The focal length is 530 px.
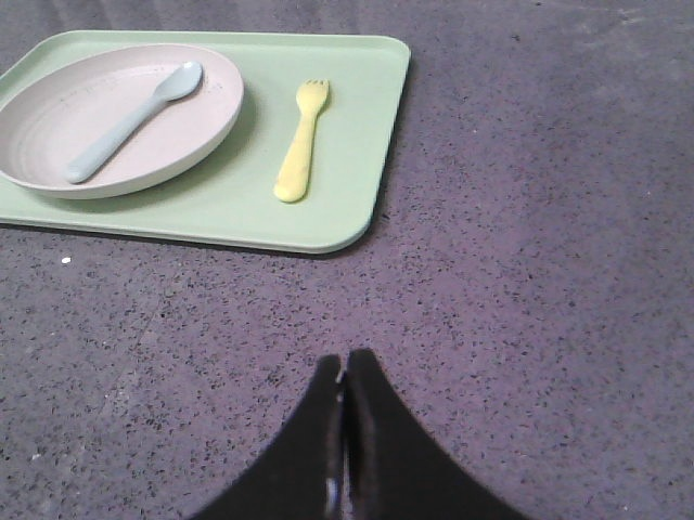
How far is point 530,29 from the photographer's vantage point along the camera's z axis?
0.52 metres

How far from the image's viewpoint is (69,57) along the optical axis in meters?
0.54

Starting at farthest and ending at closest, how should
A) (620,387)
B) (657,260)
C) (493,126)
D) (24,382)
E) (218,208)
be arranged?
(493,126)
(218,208)
(657,260)
(24,382)
(620,387)

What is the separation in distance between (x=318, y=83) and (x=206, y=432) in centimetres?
30.7

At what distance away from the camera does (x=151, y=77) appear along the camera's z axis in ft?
1.61

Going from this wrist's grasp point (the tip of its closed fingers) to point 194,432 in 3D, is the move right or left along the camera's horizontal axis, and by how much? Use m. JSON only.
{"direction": "left", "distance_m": 0.077}

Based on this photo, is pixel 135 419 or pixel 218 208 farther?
pixel 218 208

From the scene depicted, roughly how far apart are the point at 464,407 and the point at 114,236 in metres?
0.25

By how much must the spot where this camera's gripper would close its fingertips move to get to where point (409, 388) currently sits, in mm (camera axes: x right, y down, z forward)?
(31, 40, 157)

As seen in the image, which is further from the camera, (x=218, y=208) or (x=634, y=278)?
(x=218, y=208)

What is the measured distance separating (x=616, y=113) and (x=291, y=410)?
333 millimetres

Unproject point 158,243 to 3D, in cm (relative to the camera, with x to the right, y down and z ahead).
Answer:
(-12.4, -0.3, 35.8)

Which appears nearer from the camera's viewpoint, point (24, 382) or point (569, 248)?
point (24, 382)

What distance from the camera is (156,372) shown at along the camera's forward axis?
29.2cm

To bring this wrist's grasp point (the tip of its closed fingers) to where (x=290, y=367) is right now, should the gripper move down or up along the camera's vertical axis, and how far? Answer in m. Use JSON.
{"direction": "down", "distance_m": 0.033}

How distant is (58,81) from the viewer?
1.545 feet

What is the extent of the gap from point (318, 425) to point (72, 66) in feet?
1.63

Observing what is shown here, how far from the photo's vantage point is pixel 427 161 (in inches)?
15.52

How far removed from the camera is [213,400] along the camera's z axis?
278 millimetres

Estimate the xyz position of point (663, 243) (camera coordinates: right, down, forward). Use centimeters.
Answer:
(19.2, -0.3, 32.4)

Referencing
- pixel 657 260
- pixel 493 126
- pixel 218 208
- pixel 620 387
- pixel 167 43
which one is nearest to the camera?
pixel 620 387

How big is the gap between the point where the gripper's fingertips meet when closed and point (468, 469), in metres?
0.15

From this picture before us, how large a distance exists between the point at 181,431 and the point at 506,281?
19.6 centimetres

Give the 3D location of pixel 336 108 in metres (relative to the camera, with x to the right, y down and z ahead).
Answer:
(-0.006, -0.116, 0.445)

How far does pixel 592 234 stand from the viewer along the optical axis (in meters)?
0.33

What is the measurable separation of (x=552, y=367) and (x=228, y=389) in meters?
0.17

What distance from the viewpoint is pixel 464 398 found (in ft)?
0.88
